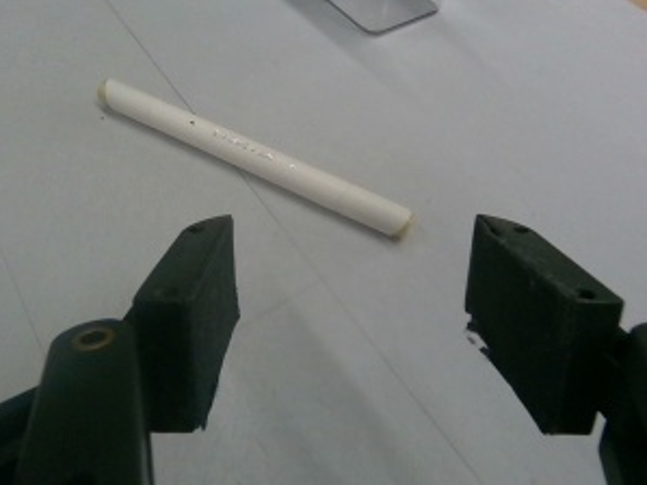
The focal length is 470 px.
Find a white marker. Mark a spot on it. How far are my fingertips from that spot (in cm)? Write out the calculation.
Where the fingertips would meet: at (347, 260), depth ≈ 11.2 cm
White marker: at (217, 141), depth ≈ 19.3 cm
Forward = object depth - fingertip depth = 19.3 - 11.2 = 8.1 cm
Right of the fingertips ≈ -4.7 cm
Down from the fingertips ≈ -4.3 cm
Distance = √(forward² + right² + down²) = √(8.1² + (-4.7)² + (-4.3)²) = 10.3 cm
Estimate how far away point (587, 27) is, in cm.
29.0
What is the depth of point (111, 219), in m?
0.180
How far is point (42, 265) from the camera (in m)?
0.167
